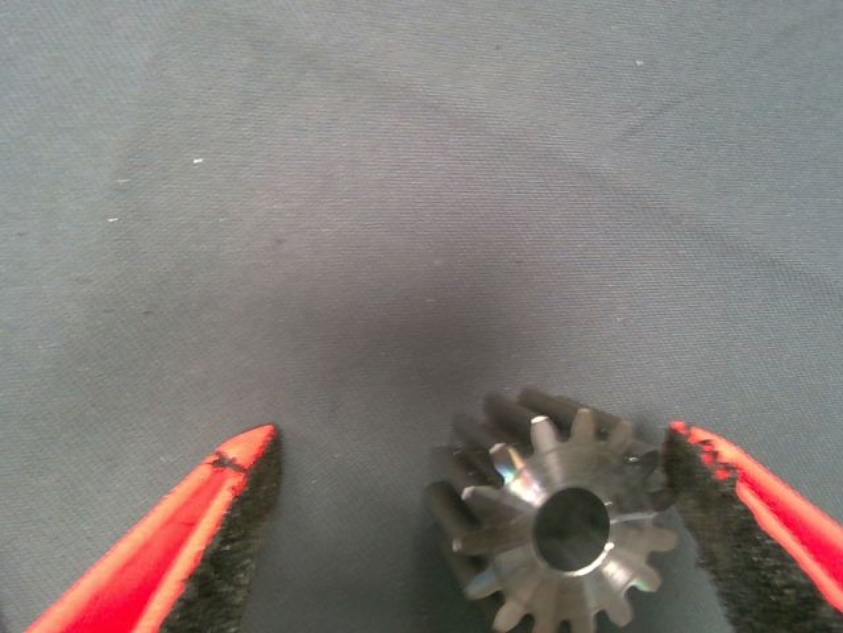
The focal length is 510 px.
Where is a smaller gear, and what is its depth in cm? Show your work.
Position in the image: (560, 529)
Opposite edges: (445, 535), (660, 489)
Size in pixels = sqrt((660 - 445)^2 + (535 - 489)^2) = 220 px
True size ≈ 3.9 cm
Distance = focal length * true size / size in pixels = 510 * 3.9 / 220 = 9.0 cm
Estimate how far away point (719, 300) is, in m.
0.123
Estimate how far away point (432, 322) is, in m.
0.109
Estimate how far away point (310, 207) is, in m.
0.102
